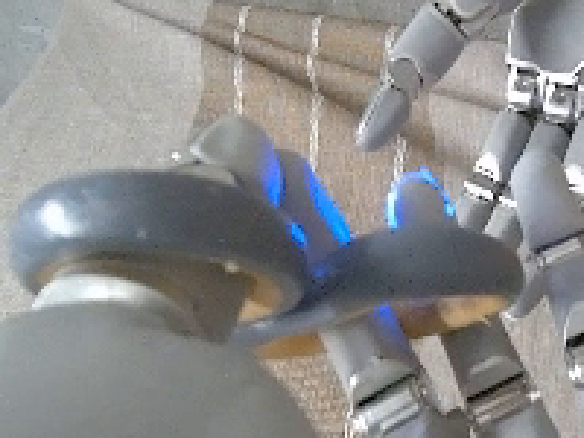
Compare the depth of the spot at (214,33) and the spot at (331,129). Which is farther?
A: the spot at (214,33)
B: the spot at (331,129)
A
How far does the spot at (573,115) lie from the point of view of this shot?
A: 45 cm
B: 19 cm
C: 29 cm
C
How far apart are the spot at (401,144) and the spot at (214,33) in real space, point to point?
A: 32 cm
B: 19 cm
A
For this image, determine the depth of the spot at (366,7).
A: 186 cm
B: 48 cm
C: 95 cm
C
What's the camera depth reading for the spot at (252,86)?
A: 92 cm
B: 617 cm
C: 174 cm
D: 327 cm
A
